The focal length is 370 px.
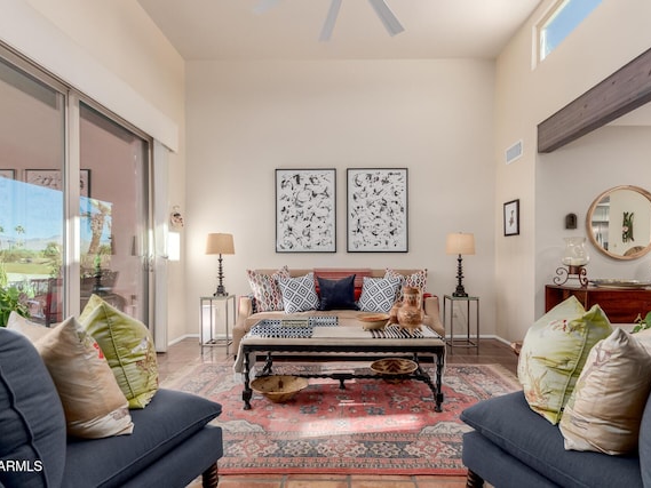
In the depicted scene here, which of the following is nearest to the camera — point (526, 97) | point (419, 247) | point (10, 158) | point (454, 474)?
point (454, 474)

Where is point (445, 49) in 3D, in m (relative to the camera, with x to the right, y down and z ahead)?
(1.47, -2.38, 4.55)

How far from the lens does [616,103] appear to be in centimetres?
266

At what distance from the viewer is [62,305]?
2823 mm

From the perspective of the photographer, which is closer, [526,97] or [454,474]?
[454,474]

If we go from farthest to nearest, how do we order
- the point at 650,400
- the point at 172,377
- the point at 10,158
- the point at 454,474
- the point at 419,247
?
the point at 419,247 → the point at 172,377 → the point at 10,158 → the point at 454,474 → the point at 650,400

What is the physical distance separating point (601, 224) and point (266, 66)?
4284 millimetres

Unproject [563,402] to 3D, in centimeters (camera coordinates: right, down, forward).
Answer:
(84, 56, 131)

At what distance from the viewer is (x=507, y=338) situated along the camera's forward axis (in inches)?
172

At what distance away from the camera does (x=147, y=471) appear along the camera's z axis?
129cm

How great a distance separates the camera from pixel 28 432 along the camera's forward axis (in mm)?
937

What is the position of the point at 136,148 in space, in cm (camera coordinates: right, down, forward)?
(-204, -104, 404)

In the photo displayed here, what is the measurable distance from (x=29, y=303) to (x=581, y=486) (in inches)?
123

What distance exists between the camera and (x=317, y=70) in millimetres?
4825

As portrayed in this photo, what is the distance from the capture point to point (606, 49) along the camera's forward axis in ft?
9.18

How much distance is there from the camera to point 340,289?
4218 mm

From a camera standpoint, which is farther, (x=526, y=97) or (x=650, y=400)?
(x=526, y=97)

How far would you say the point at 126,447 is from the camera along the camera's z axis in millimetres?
1236

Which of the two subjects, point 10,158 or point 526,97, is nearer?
point 10,158

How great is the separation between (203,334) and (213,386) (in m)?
1.58

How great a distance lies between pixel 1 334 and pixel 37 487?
39cm

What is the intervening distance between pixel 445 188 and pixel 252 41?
9.71ft

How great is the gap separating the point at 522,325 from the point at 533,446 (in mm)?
3094
